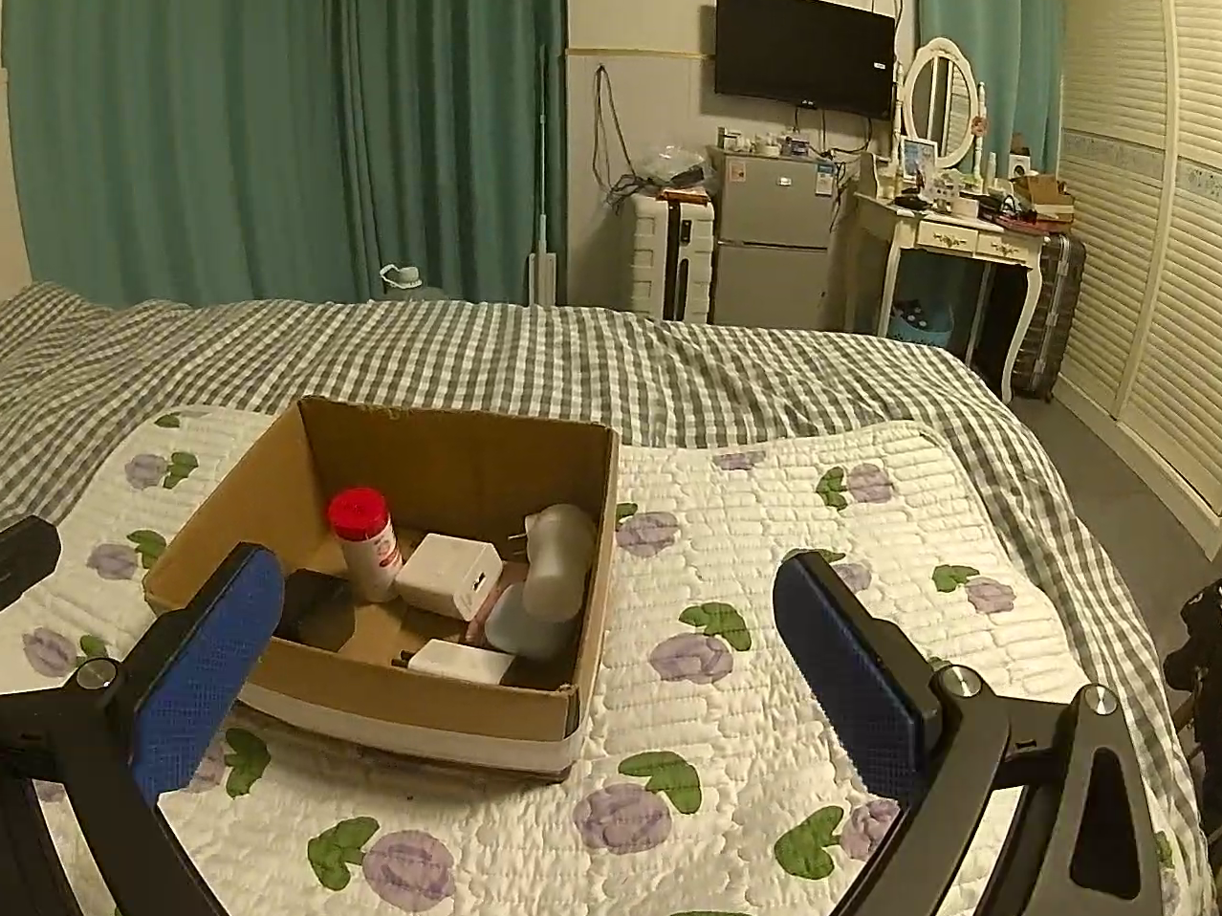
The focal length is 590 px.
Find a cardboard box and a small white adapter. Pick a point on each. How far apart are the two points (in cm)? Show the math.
Cardboard box: pixel (460, 472), depth ≈ 39.2 cm
Small white adapter: pixel (448, 576), depth ≈ 34.6 cm
Offset across the image ≈ 5.8 cm
Depth offset = 39.2 - 34.6 = 4.6 cm
Distance = sqrt(offset across the image^2 + depth offset^2) = sqrt(5.8^2 + 4.6^2) = 7.4 cm
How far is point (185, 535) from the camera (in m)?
0.270
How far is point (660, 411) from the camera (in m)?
0.537
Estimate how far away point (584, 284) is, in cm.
237.7
